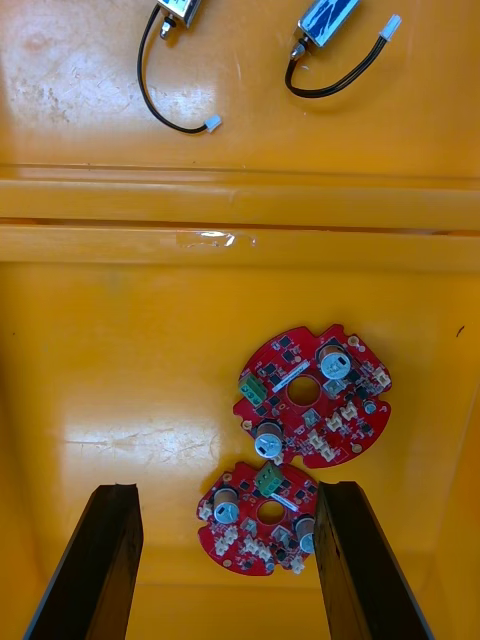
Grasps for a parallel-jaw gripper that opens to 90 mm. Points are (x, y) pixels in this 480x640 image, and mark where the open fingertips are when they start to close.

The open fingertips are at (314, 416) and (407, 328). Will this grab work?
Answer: No

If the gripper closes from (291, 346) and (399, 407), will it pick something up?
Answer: Yes

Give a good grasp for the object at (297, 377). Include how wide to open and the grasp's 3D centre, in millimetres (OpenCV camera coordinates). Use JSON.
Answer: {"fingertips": [[316, 332], [398, 413]], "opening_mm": 77, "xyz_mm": [78, 38, 236]}

